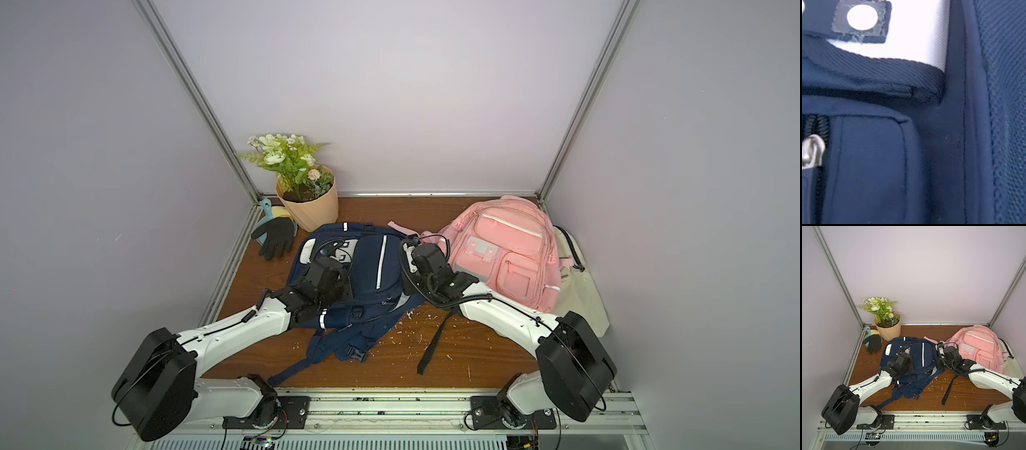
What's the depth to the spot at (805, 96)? 15.3cm
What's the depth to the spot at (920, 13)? 15.4cm
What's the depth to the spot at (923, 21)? 15.3cm
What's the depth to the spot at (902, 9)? 15.5cm
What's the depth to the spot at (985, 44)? 11.2cm
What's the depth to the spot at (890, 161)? 13.4cm
